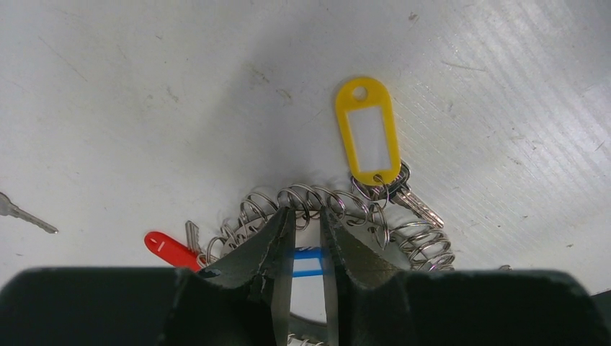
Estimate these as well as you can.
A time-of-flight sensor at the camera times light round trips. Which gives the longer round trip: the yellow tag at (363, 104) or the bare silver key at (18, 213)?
the bare silver key
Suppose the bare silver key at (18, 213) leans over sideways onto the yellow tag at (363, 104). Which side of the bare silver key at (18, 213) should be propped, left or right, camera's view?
right
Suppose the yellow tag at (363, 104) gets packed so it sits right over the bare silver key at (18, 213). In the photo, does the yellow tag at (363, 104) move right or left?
left
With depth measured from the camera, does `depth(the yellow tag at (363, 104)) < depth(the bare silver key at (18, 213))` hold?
yes
